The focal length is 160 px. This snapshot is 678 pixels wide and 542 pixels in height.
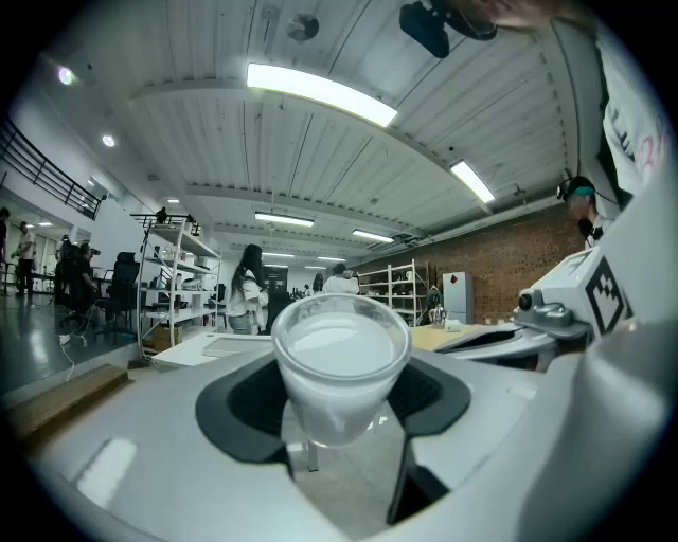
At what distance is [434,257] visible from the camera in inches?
149.43

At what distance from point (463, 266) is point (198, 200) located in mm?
5802

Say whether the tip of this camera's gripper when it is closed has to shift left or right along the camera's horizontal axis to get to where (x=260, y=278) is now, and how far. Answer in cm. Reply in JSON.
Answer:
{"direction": "left", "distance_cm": 70.5}

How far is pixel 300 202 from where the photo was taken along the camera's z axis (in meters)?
2.695

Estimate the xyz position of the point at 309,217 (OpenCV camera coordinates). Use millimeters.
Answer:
(-610, -1160, 3440)

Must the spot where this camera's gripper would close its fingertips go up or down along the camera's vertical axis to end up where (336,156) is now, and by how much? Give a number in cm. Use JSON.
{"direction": "up", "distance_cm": 148.6}

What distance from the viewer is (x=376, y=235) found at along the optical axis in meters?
3.565

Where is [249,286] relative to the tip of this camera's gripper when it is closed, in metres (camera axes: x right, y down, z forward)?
(-0.749, 0.089, 1.142)

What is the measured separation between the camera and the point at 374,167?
1940mm

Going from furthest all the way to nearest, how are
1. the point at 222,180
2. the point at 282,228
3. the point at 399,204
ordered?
the point at 282,228
the point at 399,204
the point at 222,180

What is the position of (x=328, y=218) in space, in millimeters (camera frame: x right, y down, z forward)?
(-185, -1127, 3435)

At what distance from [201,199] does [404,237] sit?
487.7 cm

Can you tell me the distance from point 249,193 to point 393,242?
3791mm

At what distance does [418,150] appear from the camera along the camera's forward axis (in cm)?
137.9

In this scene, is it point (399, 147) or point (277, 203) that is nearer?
point (399, 147)

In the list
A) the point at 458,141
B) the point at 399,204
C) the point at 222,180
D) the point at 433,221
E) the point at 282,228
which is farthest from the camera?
the point at 282,228

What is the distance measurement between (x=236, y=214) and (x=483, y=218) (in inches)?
207.27

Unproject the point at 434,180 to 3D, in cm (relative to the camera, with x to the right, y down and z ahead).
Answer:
(147.6, -135.2, 202.5)

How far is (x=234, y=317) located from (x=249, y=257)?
0.546 meters

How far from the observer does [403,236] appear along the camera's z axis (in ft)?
13.869

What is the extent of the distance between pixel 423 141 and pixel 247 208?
10.684 ft

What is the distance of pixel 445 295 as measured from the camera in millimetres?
2910

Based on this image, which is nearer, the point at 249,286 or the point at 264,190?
the point at 249,286

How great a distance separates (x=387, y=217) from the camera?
3380 mm

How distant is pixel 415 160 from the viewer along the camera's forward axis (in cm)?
171.3

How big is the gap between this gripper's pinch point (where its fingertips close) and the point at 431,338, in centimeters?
119.3
